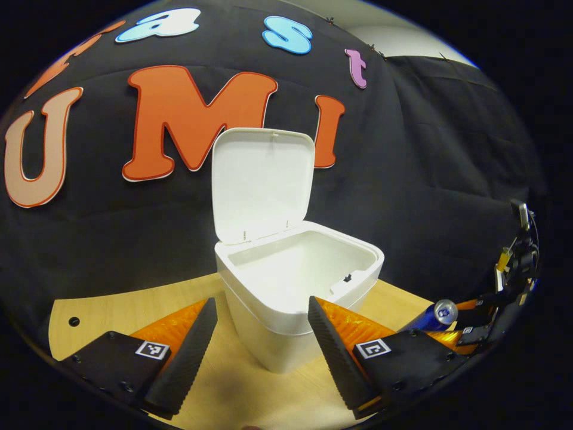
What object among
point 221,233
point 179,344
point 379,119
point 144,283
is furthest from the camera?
point 379,119

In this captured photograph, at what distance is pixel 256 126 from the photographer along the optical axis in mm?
429

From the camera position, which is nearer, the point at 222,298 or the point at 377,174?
the point at 222,298

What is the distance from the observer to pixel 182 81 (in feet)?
0.870

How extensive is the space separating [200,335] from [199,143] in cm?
40.7

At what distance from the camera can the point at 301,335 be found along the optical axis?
0.169 meters

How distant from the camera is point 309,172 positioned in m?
0.346

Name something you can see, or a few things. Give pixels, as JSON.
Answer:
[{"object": "bin", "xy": [294, 286]}]

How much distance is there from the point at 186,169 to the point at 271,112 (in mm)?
274

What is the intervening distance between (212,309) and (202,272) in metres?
0.448

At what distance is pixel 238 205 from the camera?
0.928 feet

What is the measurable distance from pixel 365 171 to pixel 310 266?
1.933 feet

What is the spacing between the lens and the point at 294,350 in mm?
184

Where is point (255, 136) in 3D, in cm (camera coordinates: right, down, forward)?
(-4.2, -13.1, 25.7)

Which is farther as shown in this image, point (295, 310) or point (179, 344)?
point (295, 310)

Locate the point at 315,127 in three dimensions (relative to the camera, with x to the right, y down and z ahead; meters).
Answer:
(0.101, -0.312, 0.544)

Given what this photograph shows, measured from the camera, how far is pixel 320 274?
13.93 inches

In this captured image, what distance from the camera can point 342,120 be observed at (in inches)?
24.17
